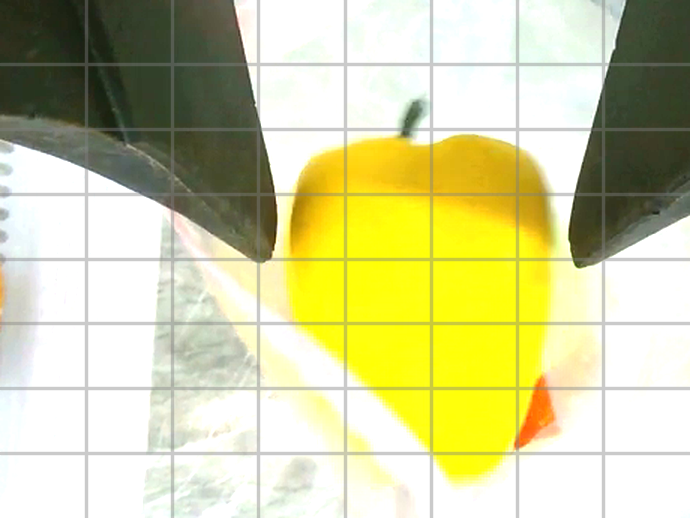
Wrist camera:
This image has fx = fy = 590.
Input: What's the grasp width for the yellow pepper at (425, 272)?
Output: Roughly 66mm
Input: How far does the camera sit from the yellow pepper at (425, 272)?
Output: Roughly 141mm
